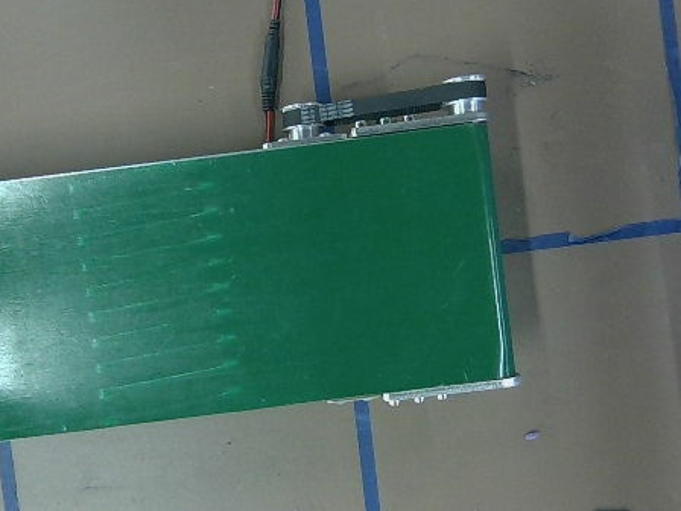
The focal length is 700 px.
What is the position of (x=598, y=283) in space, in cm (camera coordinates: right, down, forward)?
(17.5, 1.9, 48.3)

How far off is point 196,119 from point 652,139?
0.308 meters

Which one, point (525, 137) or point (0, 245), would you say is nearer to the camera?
point (0, 245)

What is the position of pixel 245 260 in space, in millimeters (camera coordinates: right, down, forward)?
(-56, 3, 409)

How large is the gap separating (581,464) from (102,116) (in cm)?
40.2

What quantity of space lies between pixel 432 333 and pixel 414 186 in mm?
87

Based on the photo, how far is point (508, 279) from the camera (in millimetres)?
480

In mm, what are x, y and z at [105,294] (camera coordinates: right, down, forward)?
(-137, 23, 407)

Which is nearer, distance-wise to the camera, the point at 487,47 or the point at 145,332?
the point at 145,332

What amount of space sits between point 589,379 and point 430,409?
0.110 metres

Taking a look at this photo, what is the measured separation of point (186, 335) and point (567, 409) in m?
0.264

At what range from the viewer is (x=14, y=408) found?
40.5cm

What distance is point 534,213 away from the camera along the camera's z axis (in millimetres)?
480

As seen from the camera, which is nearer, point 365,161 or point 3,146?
point 365,161

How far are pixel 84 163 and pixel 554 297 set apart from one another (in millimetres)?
329

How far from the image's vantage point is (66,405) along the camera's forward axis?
0.406 metres

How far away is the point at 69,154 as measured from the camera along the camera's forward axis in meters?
0.466

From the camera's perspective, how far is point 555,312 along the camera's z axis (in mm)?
482

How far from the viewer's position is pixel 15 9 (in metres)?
0.462

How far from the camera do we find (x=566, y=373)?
483 mm

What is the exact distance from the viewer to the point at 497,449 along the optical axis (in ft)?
1.584
